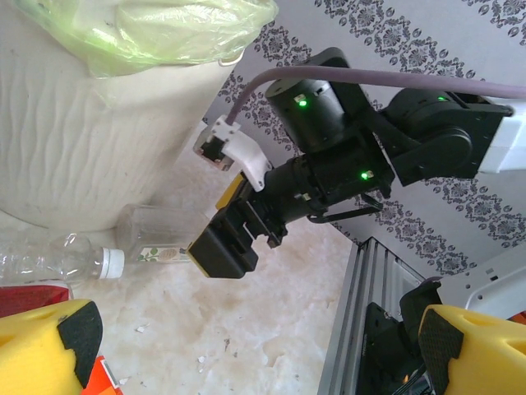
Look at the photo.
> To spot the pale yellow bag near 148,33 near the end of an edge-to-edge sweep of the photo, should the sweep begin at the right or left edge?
right
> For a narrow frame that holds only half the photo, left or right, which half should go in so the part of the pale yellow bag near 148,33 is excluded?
right
